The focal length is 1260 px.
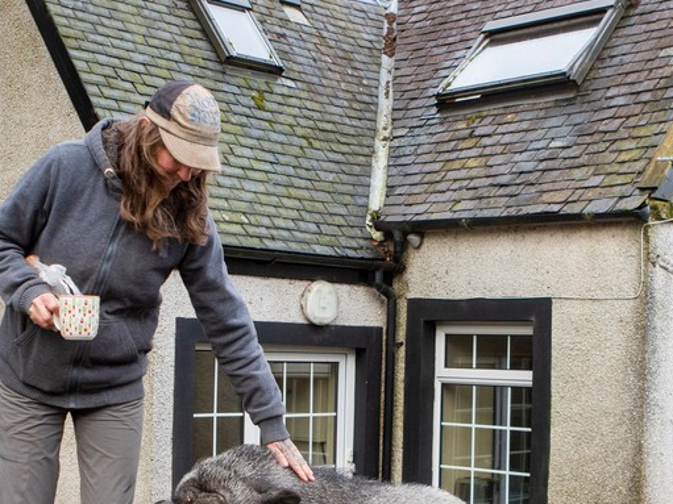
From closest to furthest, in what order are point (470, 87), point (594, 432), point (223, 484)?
point (223, 484) < point (594, 432) < point (470, 87)

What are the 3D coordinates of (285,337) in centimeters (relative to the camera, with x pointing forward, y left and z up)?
(1006, 41, -69)

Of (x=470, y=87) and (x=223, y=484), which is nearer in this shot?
(x=223, y=484)

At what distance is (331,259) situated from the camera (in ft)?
33.8

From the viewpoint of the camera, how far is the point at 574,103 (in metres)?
10.6

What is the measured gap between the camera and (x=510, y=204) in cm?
994

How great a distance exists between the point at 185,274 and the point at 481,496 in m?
6.32

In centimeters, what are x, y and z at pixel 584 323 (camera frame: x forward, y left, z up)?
(947, -188, -54)

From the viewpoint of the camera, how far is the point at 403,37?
528 inches

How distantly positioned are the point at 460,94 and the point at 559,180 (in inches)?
80.9

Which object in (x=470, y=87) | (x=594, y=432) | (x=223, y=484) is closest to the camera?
(x=223, y=484)

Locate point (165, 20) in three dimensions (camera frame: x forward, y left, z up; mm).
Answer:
(11237, 1514, 2053)

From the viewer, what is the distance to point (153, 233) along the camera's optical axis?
14.2 ft

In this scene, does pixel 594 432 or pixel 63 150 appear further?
pixel 594 432

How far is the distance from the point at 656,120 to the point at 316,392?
11.7 ft

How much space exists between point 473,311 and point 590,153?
1587 millimetres

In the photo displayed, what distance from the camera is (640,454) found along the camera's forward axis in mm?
9093

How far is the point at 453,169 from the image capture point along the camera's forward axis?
10831 millimetres

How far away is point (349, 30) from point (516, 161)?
363 centimetres

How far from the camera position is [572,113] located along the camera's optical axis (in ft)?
34.3

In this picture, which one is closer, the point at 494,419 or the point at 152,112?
the point at 152,112

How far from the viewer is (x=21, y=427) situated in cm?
432

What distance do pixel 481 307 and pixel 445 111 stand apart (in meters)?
2.34
